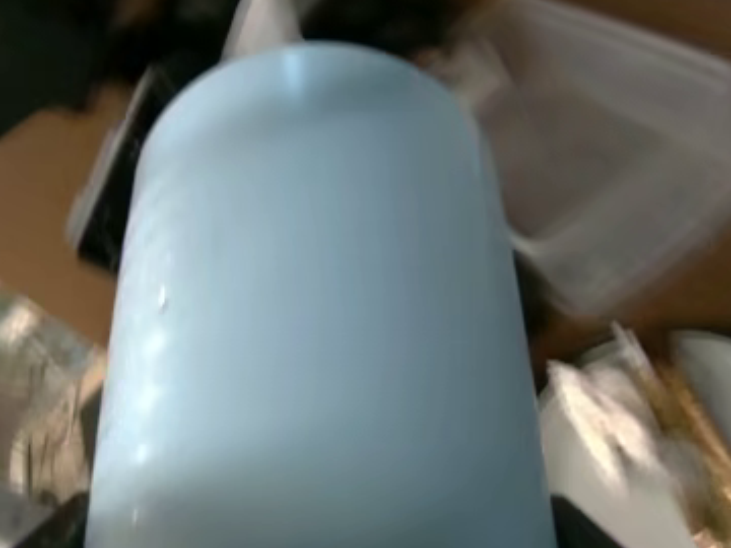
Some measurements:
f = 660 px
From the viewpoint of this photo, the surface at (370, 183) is 9.7 centimetres away.
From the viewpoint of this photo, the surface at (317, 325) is 8.4 centimetres away.
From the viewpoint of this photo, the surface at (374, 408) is 8.0 centimetres away.
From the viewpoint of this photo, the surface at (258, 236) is 9.2 centimetres away.
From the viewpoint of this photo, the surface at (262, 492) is 7.5 centimetres away.
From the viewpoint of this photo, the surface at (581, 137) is 65.6 centimetres away.
